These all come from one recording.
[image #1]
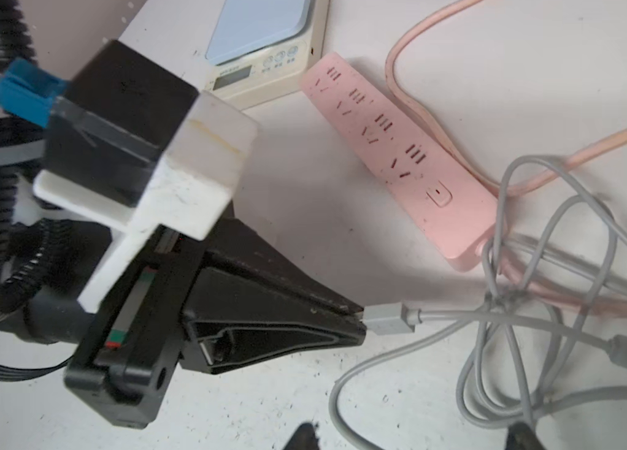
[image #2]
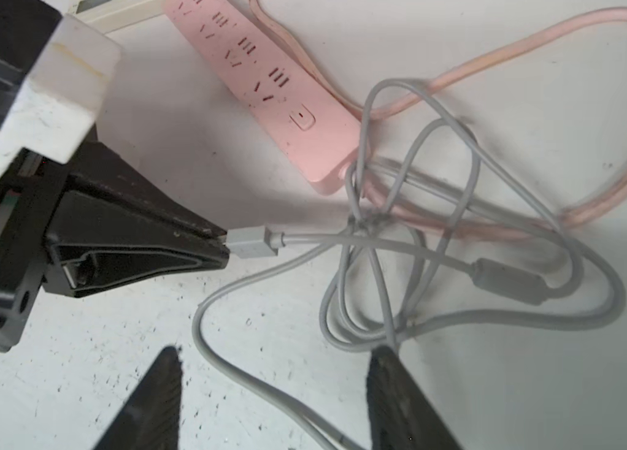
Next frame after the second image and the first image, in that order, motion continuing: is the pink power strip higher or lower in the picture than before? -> lower
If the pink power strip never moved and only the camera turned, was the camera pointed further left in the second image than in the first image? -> no
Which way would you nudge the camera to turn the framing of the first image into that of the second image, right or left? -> right
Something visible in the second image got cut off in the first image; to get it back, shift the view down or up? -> down
